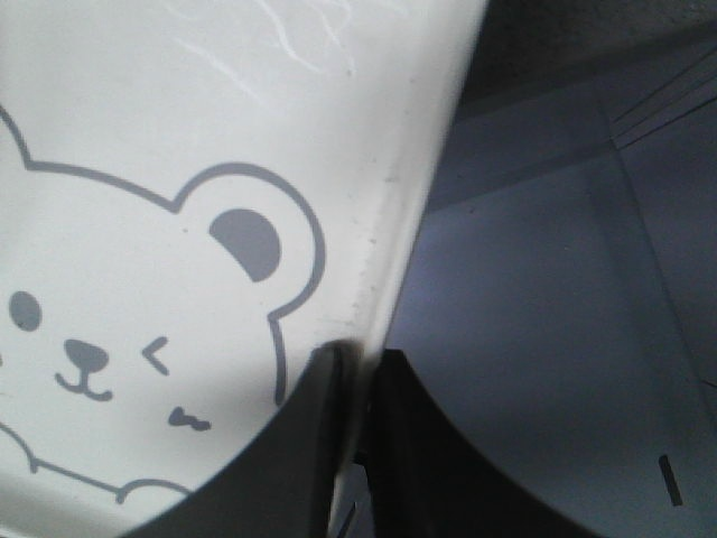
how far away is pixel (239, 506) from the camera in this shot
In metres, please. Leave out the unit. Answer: 0.06
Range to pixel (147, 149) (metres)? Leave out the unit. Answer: 0.12
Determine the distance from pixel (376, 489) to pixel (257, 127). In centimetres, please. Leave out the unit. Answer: 7
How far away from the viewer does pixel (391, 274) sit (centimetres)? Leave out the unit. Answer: 12
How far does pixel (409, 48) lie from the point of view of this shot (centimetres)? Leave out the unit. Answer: 11
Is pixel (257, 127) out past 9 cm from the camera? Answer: yep
